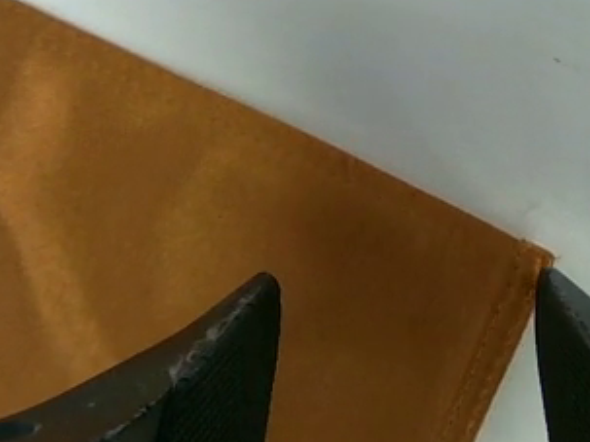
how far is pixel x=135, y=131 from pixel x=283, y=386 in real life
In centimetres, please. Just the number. 6.4
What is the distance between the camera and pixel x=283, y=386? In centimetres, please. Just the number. 16.7
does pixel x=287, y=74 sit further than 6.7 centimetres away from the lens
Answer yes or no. Yes.
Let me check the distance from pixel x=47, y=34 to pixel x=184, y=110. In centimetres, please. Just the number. 3.5
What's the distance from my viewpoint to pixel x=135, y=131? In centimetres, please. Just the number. 17.1
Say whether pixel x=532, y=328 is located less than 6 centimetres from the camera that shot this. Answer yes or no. No.
